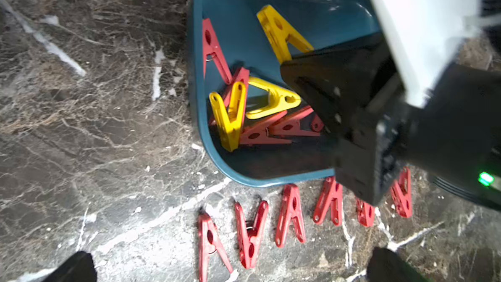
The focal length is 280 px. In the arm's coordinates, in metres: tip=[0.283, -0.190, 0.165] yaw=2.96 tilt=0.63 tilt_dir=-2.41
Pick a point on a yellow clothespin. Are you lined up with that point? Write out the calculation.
Yellow clothespin: pixel (281, 34)
Spot straight below the gripper: (153, 171)
Offset right in the image ≈ 0.089 m
Offset up in the image ≈ 0.102 m
Image right, in the arm's axes = (cos(yaw), sin(yaw)) = (cos(2.96), sin(2.96)) = (-0.984, 0.181)
Image up, in the arm's axes = (-sin(yaw), cos(yaw)) = (-0.181, -0.984)
Move = offset right × image right + offset up × image up = 0.089 × (-0.984, 0.181) + 0.102 × (-0.181, -0.984) = (-0.106, -0.084) m
Goal = tip + move = (0.283, -0.190) + (-0.106, -0.084) = (0.177, -0.274) m
Length of the move = √((-0.106)² + (-0.084)²) = 0.135 m
Lined up (within 0.02 m)? 0.135 ≥ 0.02, so no
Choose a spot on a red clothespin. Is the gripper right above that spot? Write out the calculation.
Red clothespin: pixel (211, 246)
Spot straight below the gripper: (153, 171)
Offset right in the image ≈ 0.047 m
Offset up in the image ≈ -0.062 m
Image right, in the arm's axes = (cos(yaw), sin(yaw)) = (cos(2.96), sin(2.96)) = (-0.984, 0.181)
Image up, in the arm's axes = (-sin(yaw), cos(yaw)) = (-0.181, -0.984)
Move = offset right × image right + offset up × image up = 0.047 × (-0.984, 0.181) + (-0.062) × (-0.181, -0.984) = (-0.035, 0.070) m
Goal = tip + move = (0.283, -0.190) + (-0.035, 0.070) = (0.248, -0.120) m
Length of the move = √((-0.035)² + 0.070²) = 0.078 m
Lined up (within 0.02 m)? 0.078 ≥ 0.02, so no
